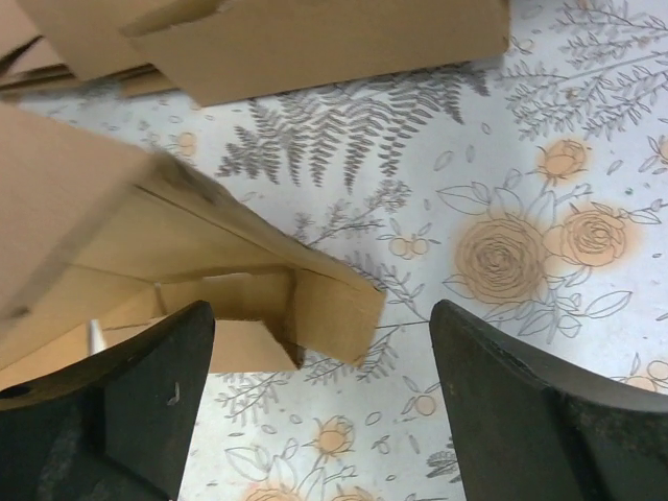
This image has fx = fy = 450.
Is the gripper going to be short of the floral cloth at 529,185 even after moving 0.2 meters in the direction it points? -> no
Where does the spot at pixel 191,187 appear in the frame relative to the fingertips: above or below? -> above
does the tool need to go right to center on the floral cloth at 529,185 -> yes
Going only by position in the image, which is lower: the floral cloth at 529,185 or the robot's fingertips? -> the robot's fingertips
